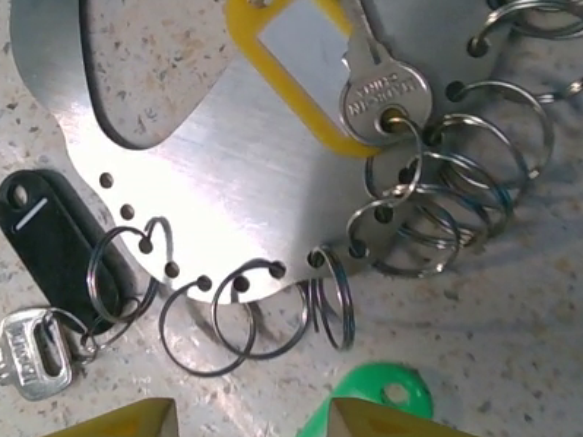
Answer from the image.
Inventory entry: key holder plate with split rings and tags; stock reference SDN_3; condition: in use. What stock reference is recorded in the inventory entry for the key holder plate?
The recorded stock reference is SDN_3.
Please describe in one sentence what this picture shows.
A flat metal plate with holes along its edge holds several metal rings, with keys and coloured plastic tags resting on or beside it on a speckled surface.
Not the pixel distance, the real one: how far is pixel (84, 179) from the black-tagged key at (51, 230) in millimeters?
The distance separating pixel (84, 179) and the black-tagged key at (51, 230) is roughly 16 millimeters.
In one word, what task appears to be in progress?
Sorting
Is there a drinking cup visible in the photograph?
No, there is not.
